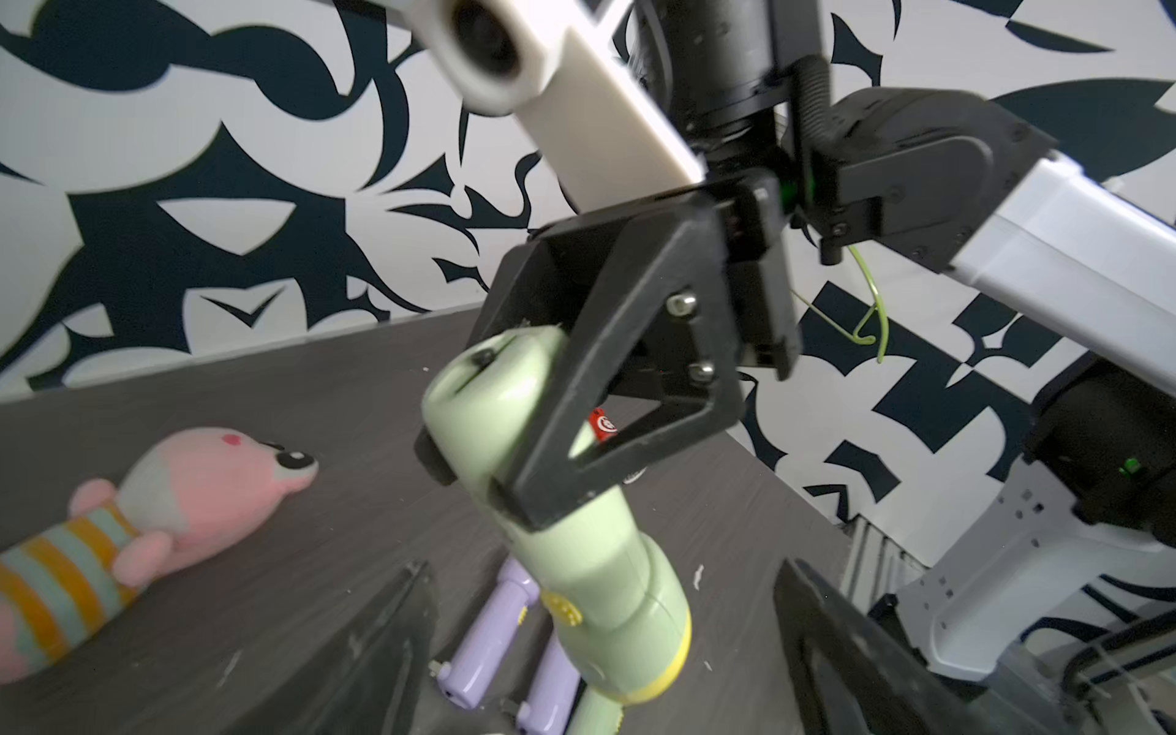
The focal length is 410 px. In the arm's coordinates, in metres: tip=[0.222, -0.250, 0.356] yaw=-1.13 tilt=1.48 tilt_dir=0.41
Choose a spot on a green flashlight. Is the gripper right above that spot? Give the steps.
Green flashlight: at (591, 574)
Going straight down, the gripper lands: below the picture
Offset right in the picture ≈ 0.003 m
Offset up in the picture ≈ 0.014 m
Picture right, in the arm's axes = (cos(yaw), sin(yaw)) = (cos(-1.13), sin(-1.13)) = (0.427, -0.904)
Picture up, in the arm's axes = (-sin(yaw), cos(yaw)) = (0.904, 0.427)
Move = offset right · picture right + offset up · picture up = 0.003 · (0.427, -0.904) + 0.014 · (0.904, 0.427) = (0.014, 0.003) m
Goal = tip + move = (0.222, -0.250) + (0.014, 0.003) = (0.236, -0.247) m
Distance to move = √(0.014² + 0.003²) = 0.014 m
Lined up (within 0.02 m)? 0.014 < 0.02, so yes
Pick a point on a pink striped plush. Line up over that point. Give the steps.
Pink striped plush: at (191, 482)
Going straight down, the gripper lands: below the picture
Offset right in the picture ≈ -0.242 m
Offset up in the picture ≈ 0.162 m
Picture right, in the arm's axes = (cos(yaw), sin(yaw)) = (cos(-1.13), sin(-1.13)) = (0.427, -0.904)
Picture up, in the arm's axes = (-sin(yaw), cos(yaw)) = (0.904, 0.427)
Move = offset right · picture right + offset up · picture up = -0.242 · (0.427, -0.904) + 0.162 · (0.904, 0.427) = (0.043, 0.288) m
Goal = tip + move = (0.222, -0.250) + (0.043, 0.288) = (0.265, 0.038) m
Distance to move = √(0.043² + 0.288²) = 0.291 m
Lined up before moving (within 0.02 m)? 0.291 ≥ 0.02, so no
